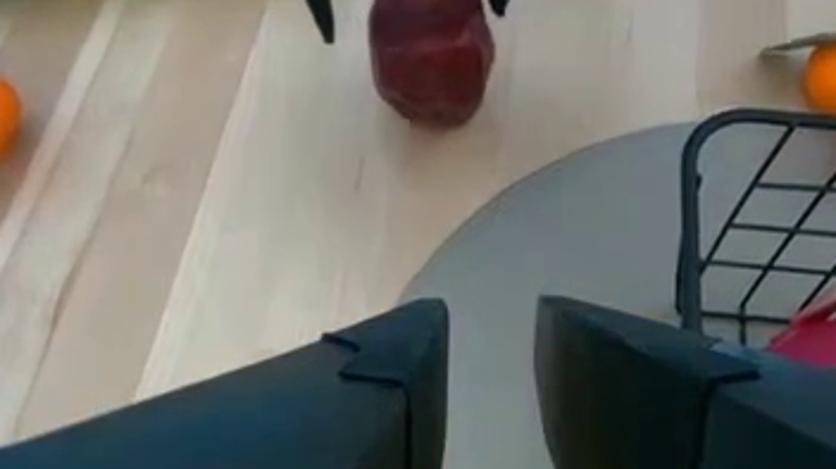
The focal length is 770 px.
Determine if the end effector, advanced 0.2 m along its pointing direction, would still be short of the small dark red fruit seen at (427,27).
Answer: yes
